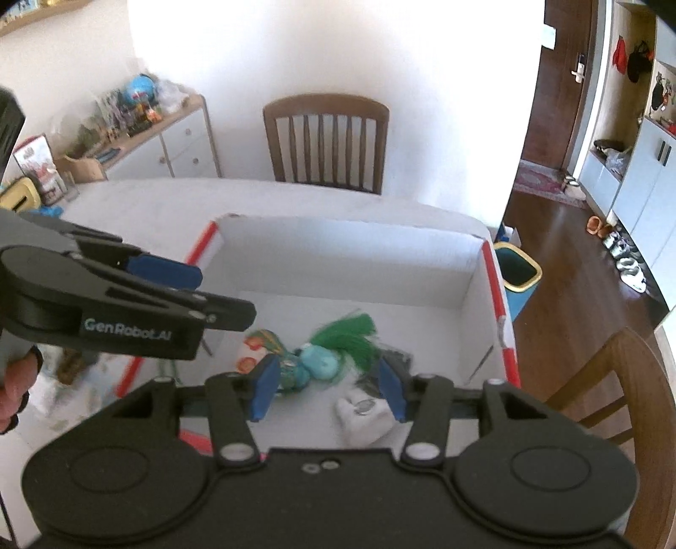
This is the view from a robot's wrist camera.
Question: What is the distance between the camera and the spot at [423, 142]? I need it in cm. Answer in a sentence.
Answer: In camera coordinates, the spot at [423, 142] has a depth of 106.7 cm.

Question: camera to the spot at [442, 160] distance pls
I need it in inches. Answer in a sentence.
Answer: The estimated depth of the spot at [442, 160] from the camera is 43.2 in.

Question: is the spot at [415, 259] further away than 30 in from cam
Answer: No.

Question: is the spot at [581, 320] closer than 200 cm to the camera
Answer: Yes.

